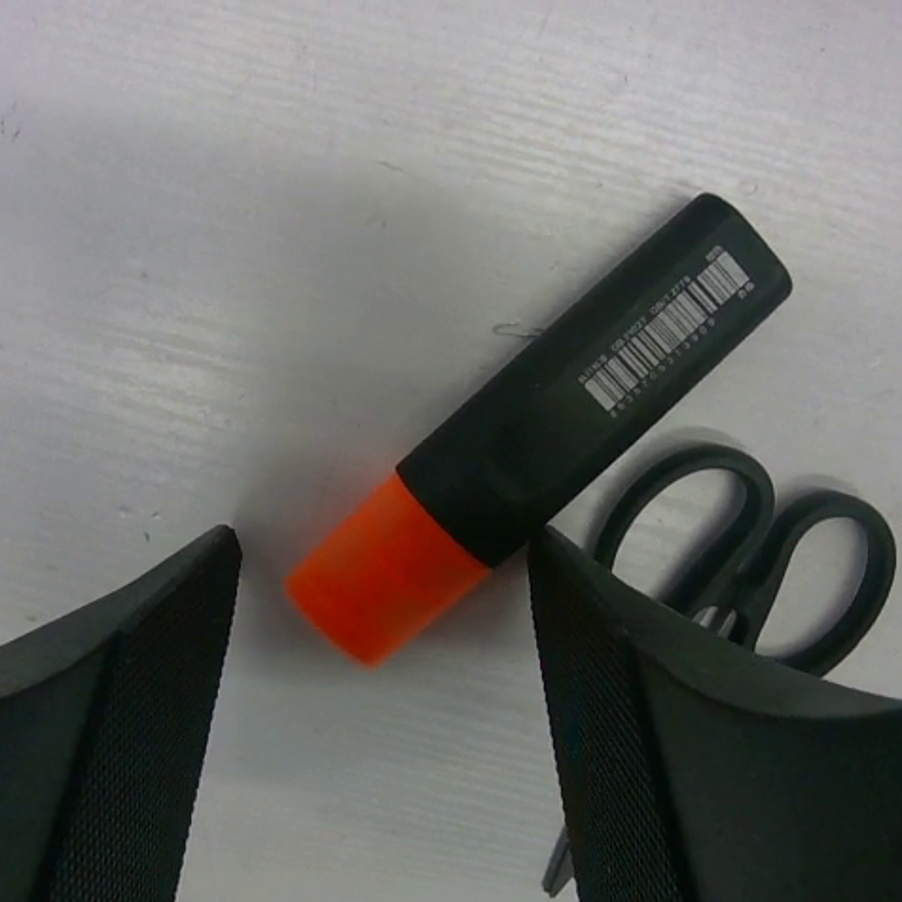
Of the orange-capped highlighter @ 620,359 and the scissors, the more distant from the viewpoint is the scissors.
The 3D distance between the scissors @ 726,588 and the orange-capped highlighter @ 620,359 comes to 5.7 centimetres.
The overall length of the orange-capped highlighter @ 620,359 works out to 10.4 centimetres.
